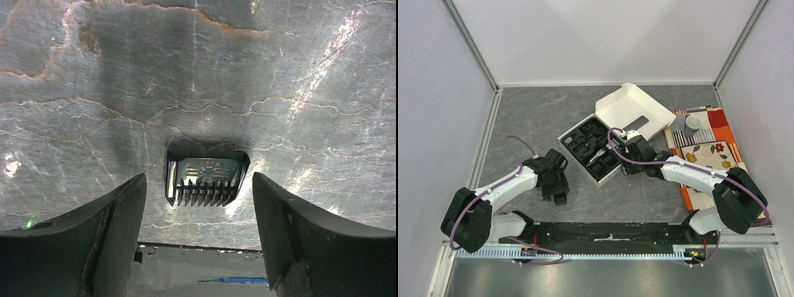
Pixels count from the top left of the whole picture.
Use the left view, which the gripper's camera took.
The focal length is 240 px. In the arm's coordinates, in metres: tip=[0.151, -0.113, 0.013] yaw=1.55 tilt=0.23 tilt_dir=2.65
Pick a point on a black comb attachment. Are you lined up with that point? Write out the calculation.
Black comb attachment: pixel (205, 180)
Where the gripper would land: (198, 179)
Gap right in the image ≈ 0.004 m
Gap up in the image ≈ -0.002 m
Image right, in the arm's axes = (cos(yaw), sin(yaw)) = (cos(1.55), sin(1.55)) = (0.021, 1.000)
Image up, in the arm's axes = (-sin(yaw), cos(yaw)) = (-1.000, 0.021)
Move = gap right × image right + gap up × image up = 0.004 × (0.021, 1.000) + (-0.002) × (-1.000, 0.021) = (0.002, 0.004) m
Target = tip + move = (0.151, -0.113) + (0.002, 0.004) = (0.153, -0.109) m
Distance to move = √(0.002² + 0.004²) = 0.004 m
Lined up (within 0.02 m)? 0.004 < 0.02, so yes
